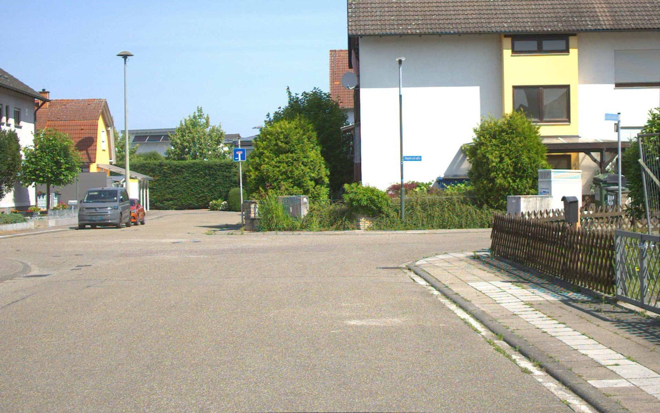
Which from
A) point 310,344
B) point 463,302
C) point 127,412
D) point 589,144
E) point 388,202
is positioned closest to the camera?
point 127,412

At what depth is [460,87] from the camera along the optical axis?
4278cm

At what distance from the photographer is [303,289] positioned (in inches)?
633

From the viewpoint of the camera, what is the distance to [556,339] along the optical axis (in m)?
11.0

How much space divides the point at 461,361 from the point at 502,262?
35.1ft

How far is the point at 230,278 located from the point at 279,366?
8.67 m

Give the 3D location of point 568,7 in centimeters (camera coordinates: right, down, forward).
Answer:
(878, -706, 4302)

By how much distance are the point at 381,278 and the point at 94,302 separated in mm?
5055

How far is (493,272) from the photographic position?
1831cm

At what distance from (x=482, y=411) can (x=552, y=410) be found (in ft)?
1.50

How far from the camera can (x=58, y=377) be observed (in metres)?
8.93

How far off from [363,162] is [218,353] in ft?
126

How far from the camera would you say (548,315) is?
42.4 feet

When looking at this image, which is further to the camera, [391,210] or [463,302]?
[391,210]

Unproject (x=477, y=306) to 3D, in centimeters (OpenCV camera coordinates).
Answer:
(177, 123, 1393)

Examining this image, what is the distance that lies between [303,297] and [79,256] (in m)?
10.4

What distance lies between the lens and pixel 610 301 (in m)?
14.1

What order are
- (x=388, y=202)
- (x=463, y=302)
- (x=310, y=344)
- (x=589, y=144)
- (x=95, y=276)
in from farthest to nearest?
1. (x=589, y=144)
2. (x=388, y=202)
3. (x=95, y=276)
4. (x=463, y=302)
5. (x=310, y=344)

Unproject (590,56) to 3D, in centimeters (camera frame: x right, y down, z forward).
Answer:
(935, -516, 4202)

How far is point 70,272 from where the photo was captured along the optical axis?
2014 cm

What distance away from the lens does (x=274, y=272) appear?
763 inches

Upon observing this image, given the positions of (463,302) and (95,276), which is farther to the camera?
(95,276)

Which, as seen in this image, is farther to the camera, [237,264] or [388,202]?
[388,202]
